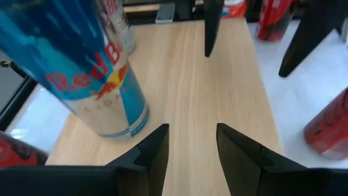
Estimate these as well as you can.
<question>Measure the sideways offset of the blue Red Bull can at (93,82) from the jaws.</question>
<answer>55 mm left</answer>
